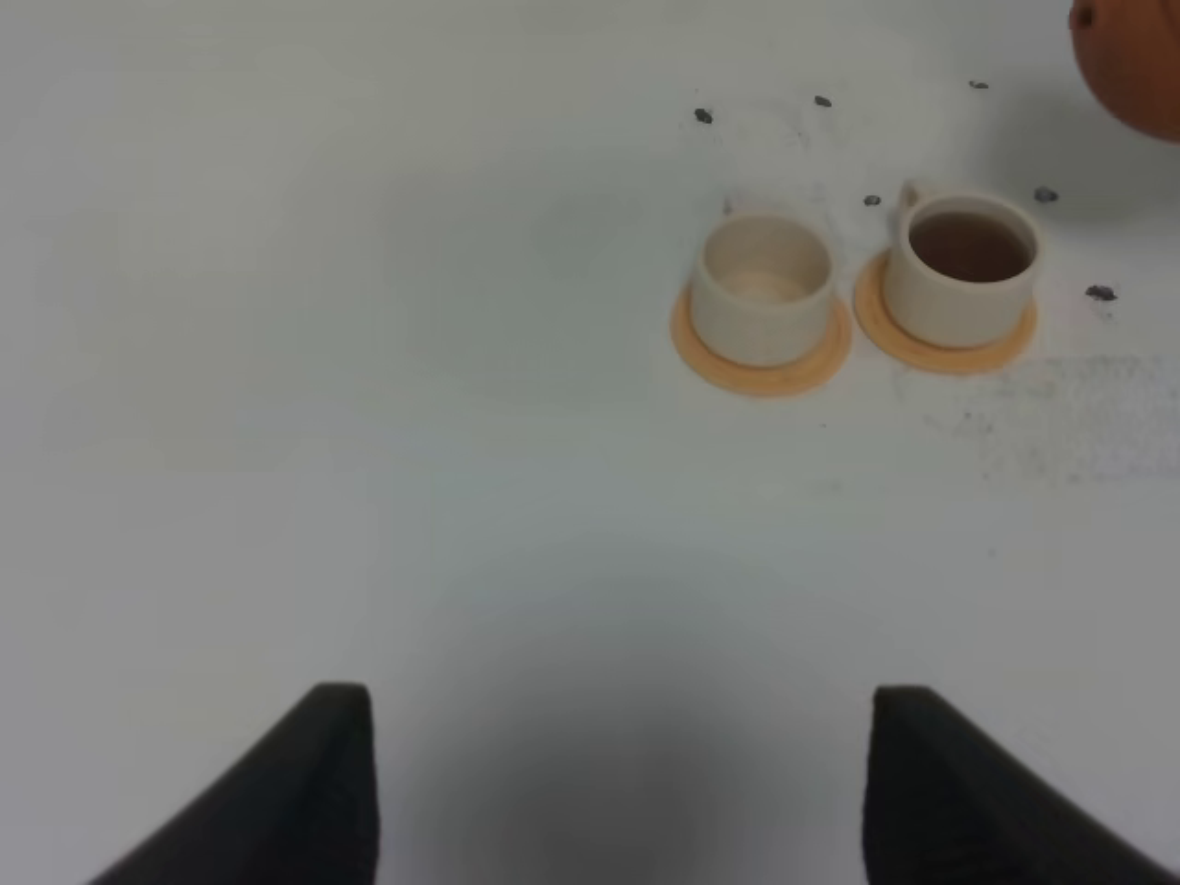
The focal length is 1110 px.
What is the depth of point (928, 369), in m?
0.448
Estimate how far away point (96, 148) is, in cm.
52.7
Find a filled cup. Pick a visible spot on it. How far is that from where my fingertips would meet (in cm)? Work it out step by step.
Where the fingertips would meet: pixel (630, 722), depth: about 12.4 cm
Filled cup: pixel (959, 271), depth: about 45.4 cm
Forward = object depth - fingertip depth = 45.4 - 12.4 = 33.0 cm
Right of the fingertips: about 14.2 cm
Down from the fingertips: about -10.2 cm
Distance = sqrt(forward^2 + right^2 + down^2) = sqrt(33.0^2 + 14.2^2 + (-10.2)^2) = 37.3 cm
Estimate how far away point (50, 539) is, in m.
0.399
